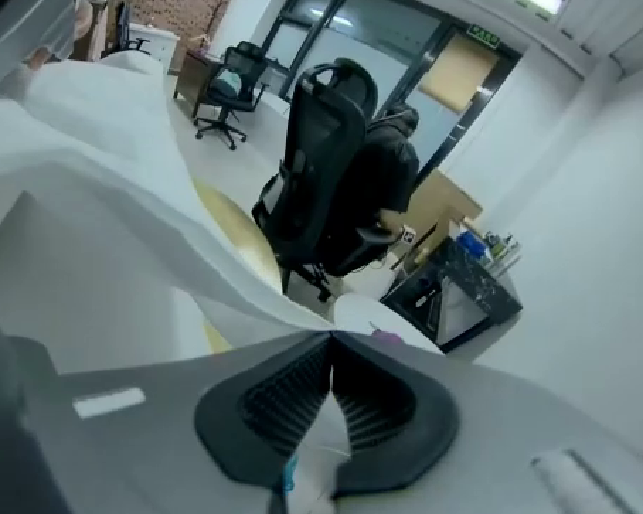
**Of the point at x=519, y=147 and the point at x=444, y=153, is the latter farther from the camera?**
yes

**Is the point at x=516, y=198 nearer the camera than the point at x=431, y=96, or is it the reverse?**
the point at x=516, y=198

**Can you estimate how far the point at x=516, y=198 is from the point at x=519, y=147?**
0.54 m

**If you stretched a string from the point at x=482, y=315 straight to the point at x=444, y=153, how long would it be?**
1.83 m

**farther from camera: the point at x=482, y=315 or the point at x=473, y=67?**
the point at x=473, y=67

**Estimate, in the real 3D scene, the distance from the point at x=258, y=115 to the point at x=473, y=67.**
2.55 m

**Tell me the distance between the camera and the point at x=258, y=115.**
2.18 m

